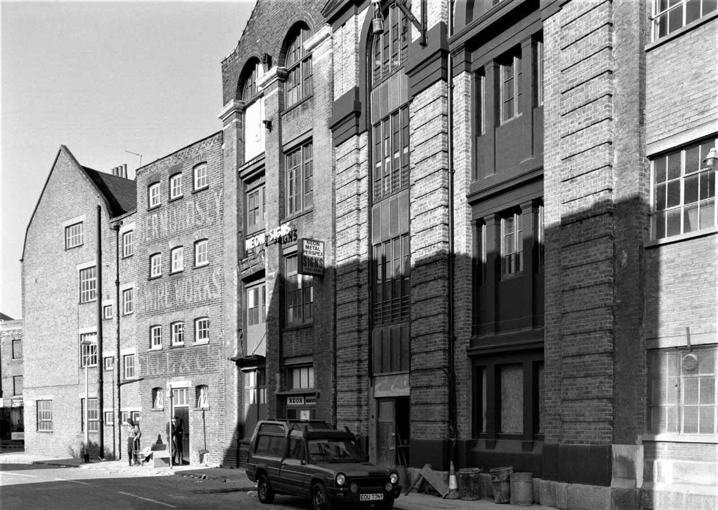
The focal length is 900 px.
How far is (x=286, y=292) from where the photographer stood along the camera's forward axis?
29781mm

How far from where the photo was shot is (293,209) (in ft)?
97.7

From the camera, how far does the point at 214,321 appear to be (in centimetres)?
3353

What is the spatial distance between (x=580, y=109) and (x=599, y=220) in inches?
91.2

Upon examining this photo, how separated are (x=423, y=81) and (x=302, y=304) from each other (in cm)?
908

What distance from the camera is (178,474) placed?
29.0 m

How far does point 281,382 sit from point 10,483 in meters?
8.59

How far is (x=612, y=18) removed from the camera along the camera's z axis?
17.2 meters

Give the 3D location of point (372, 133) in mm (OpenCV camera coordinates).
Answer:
(379, -3450, 25703)

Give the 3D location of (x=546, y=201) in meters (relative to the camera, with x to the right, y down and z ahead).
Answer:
(3.86, -1.09, 18.56)

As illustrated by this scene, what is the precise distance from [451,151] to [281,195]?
9.46 metres

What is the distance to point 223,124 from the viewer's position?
3431 cm

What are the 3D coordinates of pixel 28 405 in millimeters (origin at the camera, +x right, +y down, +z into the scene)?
(-16848, 7652, 46031)

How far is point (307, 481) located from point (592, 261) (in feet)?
23.6

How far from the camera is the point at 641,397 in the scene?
16.2m

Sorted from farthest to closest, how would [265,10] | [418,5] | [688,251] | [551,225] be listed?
1. [265,10]
2. [418,5]
3. [551,225]
4. [688,251]

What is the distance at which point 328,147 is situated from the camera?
27.4 m

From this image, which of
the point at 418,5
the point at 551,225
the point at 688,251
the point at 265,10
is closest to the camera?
the point at 688,251

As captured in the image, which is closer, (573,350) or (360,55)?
(573,350)

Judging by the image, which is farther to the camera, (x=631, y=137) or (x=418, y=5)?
(x=418, y=5)

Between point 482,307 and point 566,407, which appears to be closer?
point 566,407

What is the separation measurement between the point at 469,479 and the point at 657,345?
19.0 ft

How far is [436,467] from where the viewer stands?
21.5 m
